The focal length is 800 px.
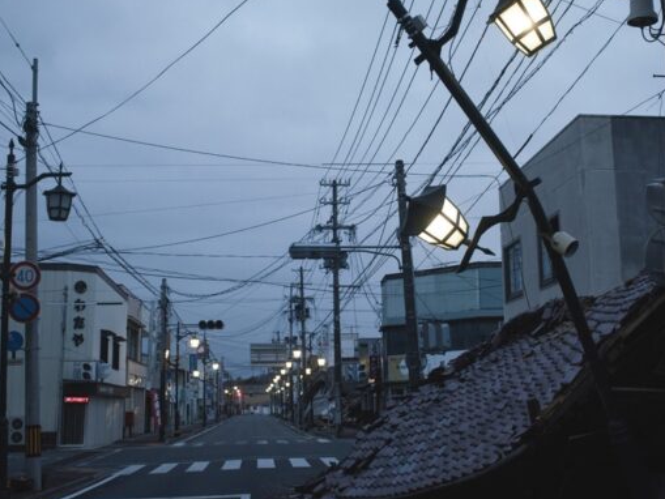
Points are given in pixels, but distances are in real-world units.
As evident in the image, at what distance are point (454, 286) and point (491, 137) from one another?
46.4m

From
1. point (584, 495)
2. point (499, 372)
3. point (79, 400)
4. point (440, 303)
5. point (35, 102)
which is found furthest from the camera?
point (440, 303)

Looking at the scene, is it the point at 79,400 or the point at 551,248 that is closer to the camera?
the point at 551,248

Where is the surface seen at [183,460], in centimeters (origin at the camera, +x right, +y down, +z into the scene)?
(-528, 752, 2900)

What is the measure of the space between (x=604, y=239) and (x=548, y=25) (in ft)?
43.1

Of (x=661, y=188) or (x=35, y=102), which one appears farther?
(x=35, y=102)

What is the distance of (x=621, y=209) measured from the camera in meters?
19.4

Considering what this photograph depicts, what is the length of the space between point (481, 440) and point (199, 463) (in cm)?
1779

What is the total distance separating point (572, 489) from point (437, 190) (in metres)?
5.54

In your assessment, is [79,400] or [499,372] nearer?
[499,372]

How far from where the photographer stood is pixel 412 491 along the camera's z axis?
38.4 feet

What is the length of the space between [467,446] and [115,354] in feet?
135

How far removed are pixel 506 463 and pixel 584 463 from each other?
4.89ft

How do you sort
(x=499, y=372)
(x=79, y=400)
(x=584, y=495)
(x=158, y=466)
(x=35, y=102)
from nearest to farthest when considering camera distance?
(x=584, y=495)
(x=499, y=372)
(x=35, y=102)
(x=158, y=466)
(x=79, y=400)

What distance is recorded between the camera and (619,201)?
63.8 ft

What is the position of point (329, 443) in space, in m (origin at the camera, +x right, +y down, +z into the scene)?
(-0.09, 8.92, 36.93)

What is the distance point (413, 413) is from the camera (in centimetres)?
1534

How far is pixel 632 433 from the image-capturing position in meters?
10.3

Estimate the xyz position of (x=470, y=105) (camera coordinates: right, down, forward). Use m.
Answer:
(1.29, -1.34, 7.31)

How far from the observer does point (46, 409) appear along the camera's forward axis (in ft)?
137

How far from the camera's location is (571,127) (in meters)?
20.6

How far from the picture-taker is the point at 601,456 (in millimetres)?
10954

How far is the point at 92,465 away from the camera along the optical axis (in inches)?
1110
